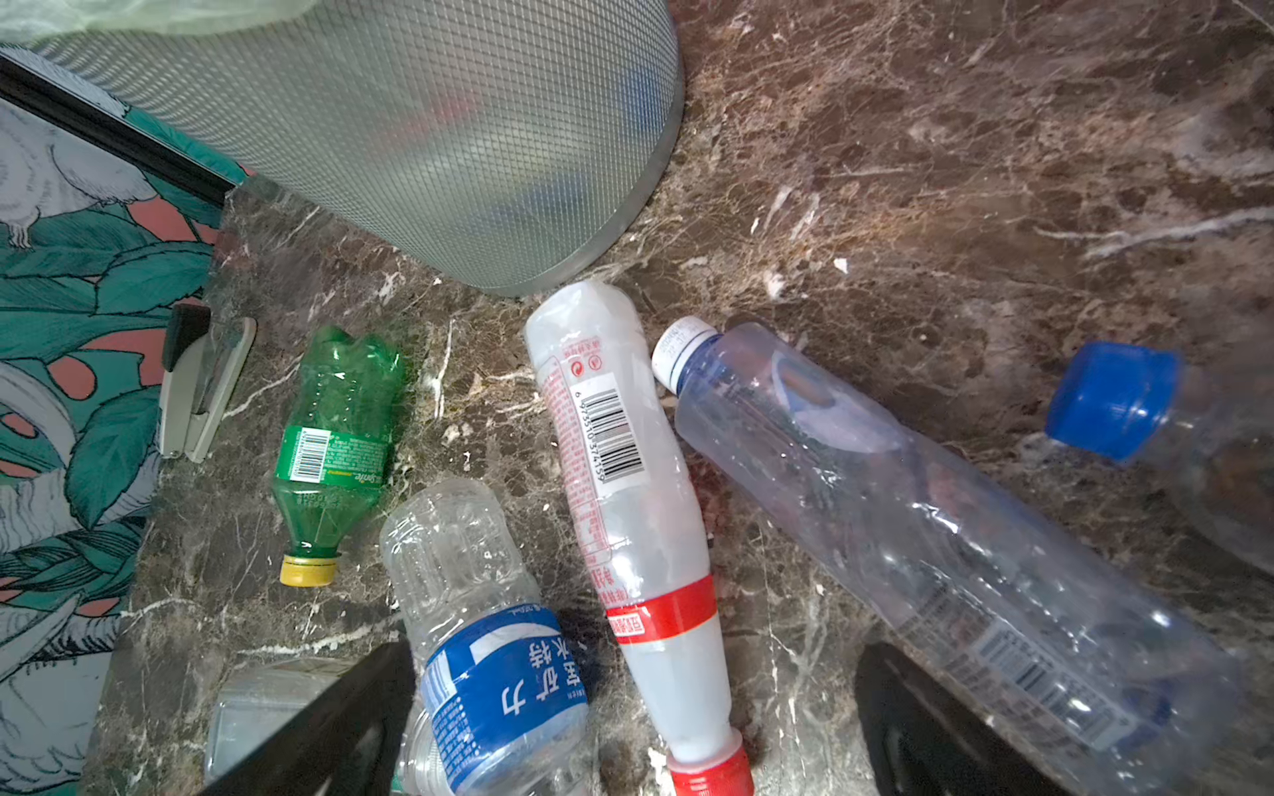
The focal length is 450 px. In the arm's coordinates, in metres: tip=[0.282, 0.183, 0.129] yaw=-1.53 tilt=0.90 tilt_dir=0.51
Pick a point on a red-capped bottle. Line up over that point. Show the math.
Red-capped bottle: at (634, 496)
Spot straight below the gripper: (759, 614)
Error right in the image ≈ -0.031 m
Error up in the image ≈ 0.043 m
Image right, in the arm's axes = (cos(yaw), sin(yaw)) = (cos(-1.53), sin(-1.53)) = (0.041, -0.999)
Image up, in the arm's axes = (-sin(yaw), cos(yaw)) = (0.999, 0.041)
Move = error right × image right + error up × image up = -0.031 × (0.041, -0.999) + 0.043 × (0.999, 0.041) = (0.042, 0.033) m
Goal = tip + move = (0.282, 0.183) + (0.042, 0.033) = (0.324, 0.216) m
Length of the move = √(0.042² + 0.033²) = 0.053 m
Lined up before the move (within 0.02 m)? 0.053 ≥ 0.02, so no
